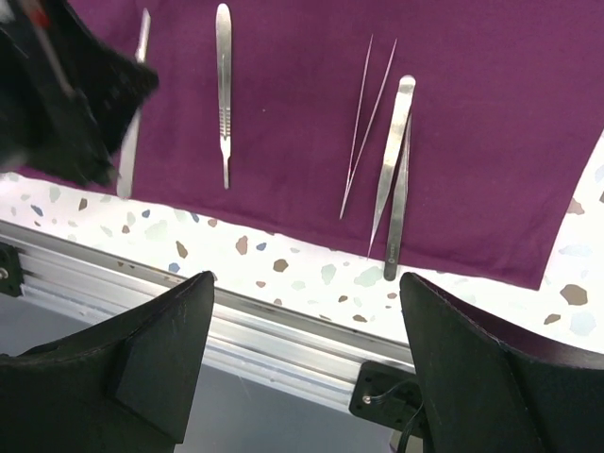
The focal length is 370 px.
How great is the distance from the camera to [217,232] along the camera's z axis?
0.343 metres

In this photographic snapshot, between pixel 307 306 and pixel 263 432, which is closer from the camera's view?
pixel 307 306

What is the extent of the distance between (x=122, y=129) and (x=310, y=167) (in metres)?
0.133

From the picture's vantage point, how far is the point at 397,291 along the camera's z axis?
319 mm

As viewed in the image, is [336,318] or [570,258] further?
[336,318]

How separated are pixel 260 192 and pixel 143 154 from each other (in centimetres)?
11.0

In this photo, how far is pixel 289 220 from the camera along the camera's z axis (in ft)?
1.022

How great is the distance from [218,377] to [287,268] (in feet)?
0.582

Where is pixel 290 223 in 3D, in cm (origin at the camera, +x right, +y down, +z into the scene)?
(-1.6, -0.8, 31.2)

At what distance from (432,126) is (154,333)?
0.227m

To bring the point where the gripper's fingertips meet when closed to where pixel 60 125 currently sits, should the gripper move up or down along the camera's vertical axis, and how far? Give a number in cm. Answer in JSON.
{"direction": "up", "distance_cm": 6.2}

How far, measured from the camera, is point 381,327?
340mm

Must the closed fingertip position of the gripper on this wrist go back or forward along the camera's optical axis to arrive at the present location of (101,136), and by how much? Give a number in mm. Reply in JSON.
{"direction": "forward", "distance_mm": 51}

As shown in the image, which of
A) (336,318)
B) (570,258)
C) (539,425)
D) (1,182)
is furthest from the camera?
(1,182)

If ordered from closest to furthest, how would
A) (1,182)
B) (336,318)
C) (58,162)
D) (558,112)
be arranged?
(58,162) < (558,112) < (336,318) < (1,182)

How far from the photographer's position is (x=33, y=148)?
0.156 m

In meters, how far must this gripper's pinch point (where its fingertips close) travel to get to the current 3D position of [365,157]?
0.151

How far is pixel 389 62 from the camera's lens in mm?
244

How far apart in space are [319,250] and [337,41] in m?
0.162

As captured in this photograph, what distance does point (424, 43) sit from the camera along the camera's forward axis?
0.772 ft

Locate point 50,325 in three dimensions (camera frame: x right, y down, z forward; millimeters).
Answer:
(-329, 118, 466)

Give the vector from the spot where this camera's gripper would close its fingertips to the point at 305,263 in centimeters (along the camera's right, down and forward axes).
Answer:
(-0.2, 1.0, 18.3)

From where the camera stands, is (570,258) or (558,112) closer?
(558,112)

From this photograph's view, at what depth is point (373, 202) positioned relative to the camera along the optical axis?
288 mm

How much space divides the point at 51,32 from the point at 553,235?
30.7 centimetres

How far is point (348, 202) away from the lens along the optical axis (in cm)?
29.2

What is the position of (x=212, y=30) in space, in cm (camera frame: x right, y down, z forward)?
(-7.0, -14.6, 26.6)
